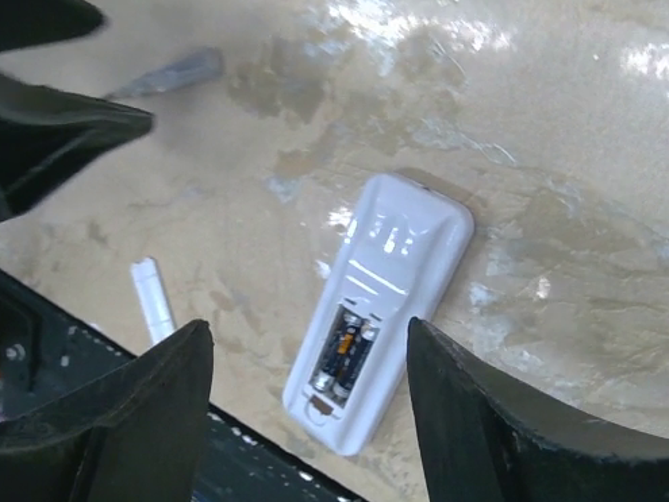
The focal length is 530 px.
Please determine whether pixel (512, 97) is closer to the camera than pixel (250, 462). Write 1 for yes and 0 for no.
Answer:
1
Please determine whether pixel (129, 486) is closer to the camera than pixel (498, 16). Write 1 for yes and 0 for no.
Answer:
1
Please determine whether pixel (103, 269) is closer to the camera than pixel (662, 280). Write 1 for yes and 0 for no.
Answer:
0
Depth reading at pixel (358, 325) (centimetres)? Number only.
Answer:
23.4
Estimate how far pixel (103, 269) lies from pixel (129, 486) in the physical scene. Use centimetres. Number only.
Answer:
30.3
